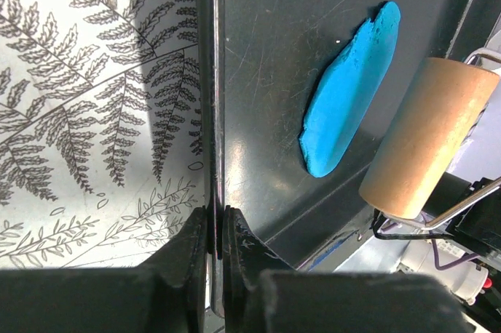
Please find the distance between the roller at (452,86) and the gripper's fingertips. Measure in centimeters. roughly 14.9 centimetres
